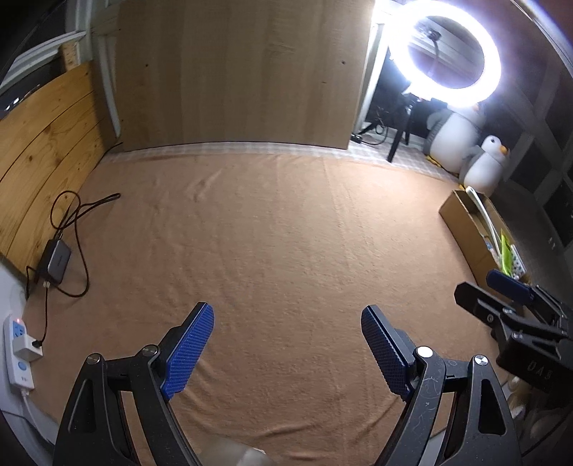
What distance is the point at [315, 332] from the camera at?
9.4in, roughly.

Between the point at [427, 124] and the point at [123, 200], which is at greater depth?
That's the point at [427, 124].

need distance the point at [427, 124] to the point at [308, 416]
It comes to 29.4in.

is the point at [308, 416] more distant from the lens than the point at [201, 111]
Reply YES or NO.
NO

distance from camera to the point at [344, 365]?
The depth is 8.6in.

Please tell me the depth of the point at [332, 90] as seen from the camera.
About 14.8in.

